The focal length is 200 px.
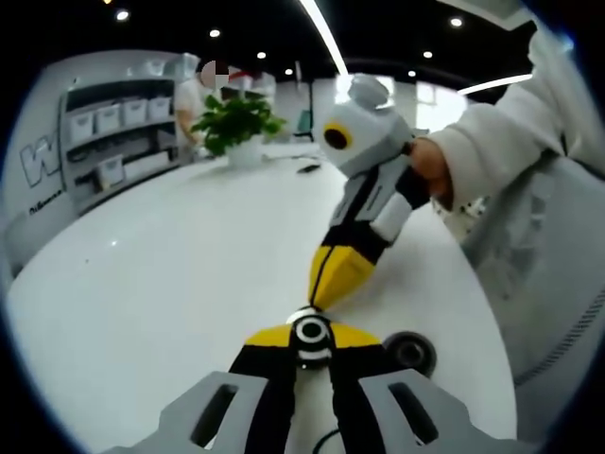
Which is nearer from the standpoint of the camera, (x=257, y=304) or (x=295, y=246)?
(x=257, y=304)

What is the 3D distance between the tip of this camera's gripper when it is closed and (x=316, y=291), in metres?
0.030

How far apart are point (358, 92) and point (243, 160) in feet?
2.149

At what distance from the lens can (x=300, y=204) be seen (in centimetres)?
36.3

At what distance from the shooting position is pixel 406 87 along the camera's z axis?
360.7cm

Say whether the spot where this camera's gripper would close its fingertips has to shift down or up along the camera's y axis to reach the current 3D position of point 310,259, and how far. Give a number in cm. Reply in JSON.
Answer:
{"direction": "up", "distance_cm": 2.9}

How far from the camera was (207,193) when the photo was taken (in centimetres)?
45.7

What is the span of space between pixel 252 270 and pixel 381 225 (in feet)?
0.458

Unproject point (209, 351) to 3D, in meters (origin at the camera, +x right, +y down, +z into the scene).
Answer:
(-0.073, 0.089, 0.119)

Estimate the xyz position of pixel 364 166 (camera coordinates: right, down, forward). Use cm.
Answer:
(5.2, -6.0, 17.2)

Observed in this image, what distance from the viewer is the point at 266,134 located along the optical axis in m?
0.710

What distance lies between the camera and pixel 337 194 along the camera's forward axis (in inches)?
16.23

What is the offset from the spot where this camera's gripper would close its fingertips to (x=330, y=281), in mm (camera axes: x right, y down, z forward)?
(12, -26, 16)

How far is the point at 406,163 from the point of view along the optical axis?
133 mm

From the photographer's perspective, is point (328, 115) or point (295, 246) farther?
point (295, 246)

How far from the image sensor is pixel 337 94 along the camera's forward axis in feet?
13.839

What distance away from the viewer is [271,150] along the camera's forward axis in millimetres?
1181

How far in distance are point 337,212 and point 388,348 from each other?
12.6cm

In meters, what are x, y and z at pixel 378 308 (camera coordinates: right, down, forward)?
(0.061, 0.065, 0.157)

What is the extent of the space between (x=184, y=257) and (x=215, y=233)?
0.066 meters

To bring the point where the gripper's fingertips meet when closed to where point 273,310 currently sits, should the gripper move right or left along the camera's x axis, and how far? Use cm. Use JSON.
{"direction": "left", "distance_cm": 3.2}

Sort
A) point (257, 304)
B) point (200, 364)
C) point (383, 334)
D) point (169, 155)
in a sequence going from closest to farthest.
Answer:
point (200, 364) → point (383, 334) → point (257, 304) → point (169, 155)

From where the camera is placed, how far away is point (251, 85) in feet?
10.012

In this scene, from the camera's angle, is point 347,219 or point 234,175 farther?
point 234,175

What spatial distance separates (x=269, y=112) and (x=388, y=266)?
0.703 m

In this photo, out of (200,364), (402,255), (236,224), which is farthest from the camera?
(236,224)

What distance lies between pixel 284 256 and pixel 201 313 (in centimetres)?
11.0
